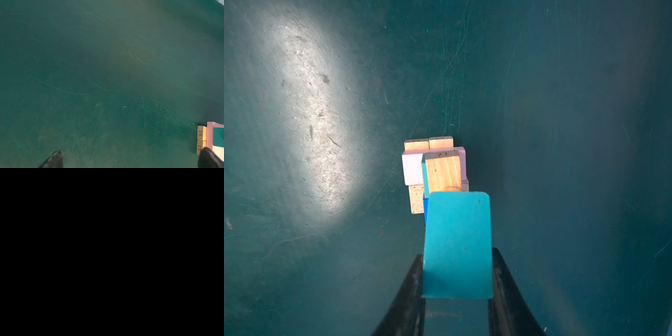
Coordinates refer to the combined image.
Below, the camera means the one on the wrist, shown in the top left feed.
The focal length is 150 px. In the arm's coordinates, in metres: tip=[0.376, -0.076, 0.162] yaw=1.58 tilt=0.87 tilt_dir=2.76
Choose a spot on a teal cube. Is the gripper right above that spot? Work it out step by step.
Teal cube: pixel (220, 137)
Spot straight below the gripper: (87, 136)
Gap right in the image ≈ 0.219 m
Gap up in the image ≈ -0.008 m
Image right, in the arm's axes = (cos(yaw), sin(yaw)) = (cos(1.58), sin(1.58)) = (-0.009, 1.000)
Image up, in the arm's axes = (-sin(yaw), cos(yaw)) = (-1.000, -0.009)
Move = gap right × image right + gap up × image up = 0.219 × (-0.009, 1.000) + (-0.008) × (-1.000, -0.009) = (0.006, 0.219) m
Goal = tip + move = (0.376, -0.076) + (0.006, 0.219) = (0.382, 0.143) m
Distance to move = √(0.006² + 0.219²) = 0.219 m
Lined up (within 0.02 m)? 0.219 ≥ 0.02, so no
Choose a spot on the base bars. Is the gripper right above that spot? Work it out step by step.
Base bars: pixel (201, 133)
Spot straight below the gripper: (87, 136)
Gap right in the image ≈ 0.213 m
Gap up in the image ≈ -0.003 m
Image right, in the arm's axes = (cos(yaw), sin(yaw)) = (cos(1.58), sin(1.58)) = (-0.009, 1.000)
Image up, in the arm's axes = (-sin(yaw), cos(yaw)) = (-1.000, -0.009)
Move = gap right × image right + gap up × image up = 0.213 × (-0.009, 1.000) + (-0.003) × (-1.000, -0.009) = (0.001, 0.213) m
Goal = tip + move = (0.376, -0.076) + (0.001, 0.213) = (0.377, 0.137) m
Distance to move = √(0.001² + 0.213²) = 0.213 m
Lined up (within 0.02 m)? 0.213 ≥ 0.02, so no
